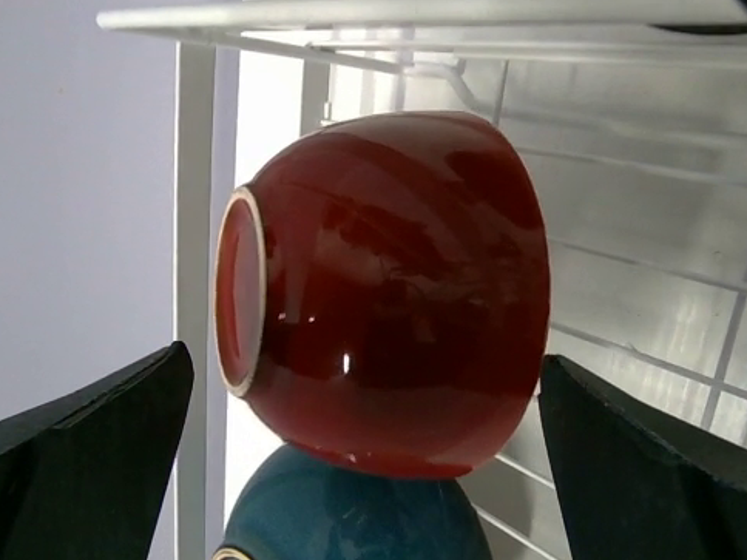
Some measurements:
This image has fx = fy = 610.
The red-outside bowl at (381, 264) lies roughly 1 in from the fingertips.
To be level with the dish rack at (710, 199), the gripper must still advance 3 in.
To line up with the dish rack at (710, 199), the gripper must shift right.
